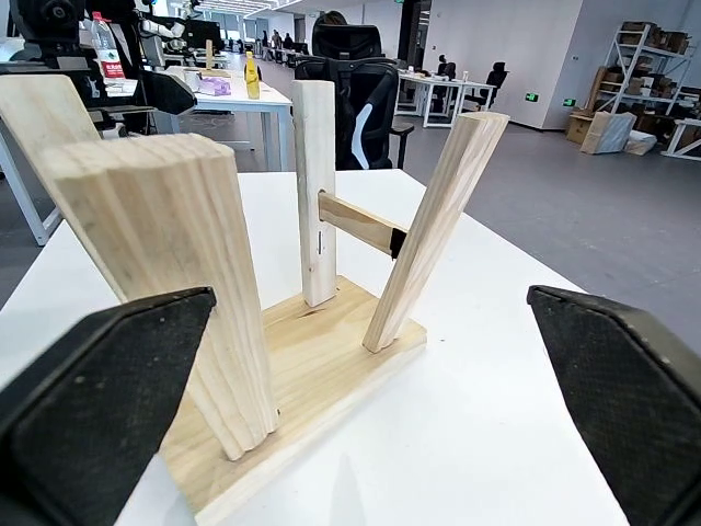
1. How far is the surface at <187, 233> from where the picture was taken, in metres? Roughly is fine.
0.11 metres
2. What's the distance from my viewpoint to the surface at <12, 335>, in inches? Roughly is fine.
13 inches
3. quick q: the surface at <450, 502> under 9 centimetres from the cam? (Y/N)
N
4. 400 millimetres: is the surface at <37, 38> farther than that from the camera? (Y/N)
N
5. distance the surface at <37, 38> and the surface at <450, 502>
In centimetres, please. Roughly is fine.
44 centimetres
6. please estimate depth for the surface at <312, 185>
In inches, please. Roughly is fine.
11 inches
